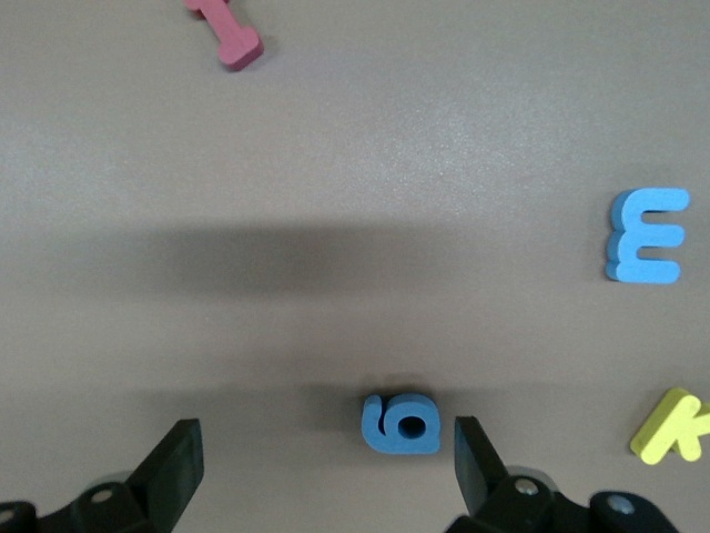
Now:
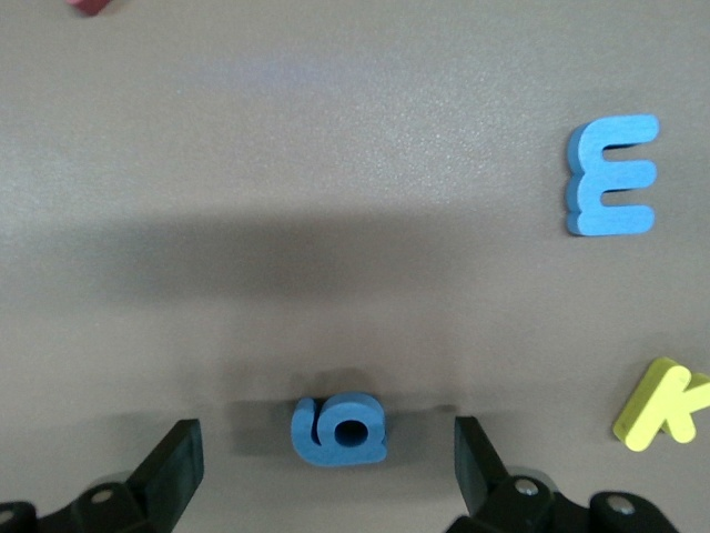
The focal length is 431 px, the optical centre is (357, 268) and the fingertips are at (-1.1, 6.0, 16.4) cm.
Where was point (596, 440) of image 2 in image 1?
[615, 452]
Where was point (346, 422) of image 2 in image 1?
[408, 418]
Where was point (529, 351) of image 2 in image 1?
[564, 371]
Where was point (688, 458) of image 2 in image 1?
[693, 474]
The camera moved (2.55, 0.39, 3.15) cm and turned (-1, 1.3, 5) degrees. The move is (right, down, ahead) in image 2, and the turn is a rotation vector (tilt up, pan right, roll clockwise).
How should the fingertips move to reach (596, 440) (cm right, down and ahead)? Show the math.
In image 1: (615, 452)
Lens distortion: small
Corrected for the turn = (615, 452) rotated by (1, -1.3, -5) degrees = (615, 419)
Shift in y = 419 - 440 = -21 px
Pixels from centre = 419 - 268 = 151 px
Depth = (focal length · move down - pixels from centre · move ahead) / shift = (431 · 0.39 - 151 · 3.15) / (-21) = (168.09 - 475.65) / (-21) = -307.56 / (-21) = 14.6 cm
Right of the camera = (x - centre x) · depth / focal length = (596 - 357) · 14.6 / 431 = 8.1 cm
Down from the camera = (y - centre y) · depth / focal length = (440 - 268) · 14.6 / 431 = 5.8 cm
From the fingertips = (right, down, depth) - fingertips = (8.1, 5.8, 14.6) - (-1.1, 6.0, 16.4) = (9.2, -0.2, -1.8) cm
If I closed now, would that point be between the fingertips? no
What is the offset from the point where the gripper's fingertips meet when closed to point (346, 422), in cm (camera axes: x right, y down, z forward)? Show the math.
In image 1: (408, 418)
Lens distortion: small
Corrected for the turn = (408, 418) rotated by (1, -1.3, -5) degrees = (410, 405)
Shift in x = 410 - 346 = 64 px
Pixels from centre = 410 - 357 = 53 px
Depth = (focal length · move right - pixels from centre · move ahead) / shift = (431 · 2.55 - 53 · 3.15) / 64 = (1099.05 - 166.95) / 64 = 932.1 / 64 = 14.6 cm
Right of the camera = (x - centre x) · depth / focal length = (346 - 357) · 14.6 / 431 = -0.4 cm
Down from the camera = (y - centre y) · depth / focal length = (422 - 268) · 14.6 / 431 = 5.2 cm
From the fingertips = (right, down, depth) - fingertips = (-0.4, 5.2, 14.6) - (-1.1, 6.0, 16.4) = (0.7, -0.8, -1.8) cm
If I closed now, would that point be between the fingertips? yes
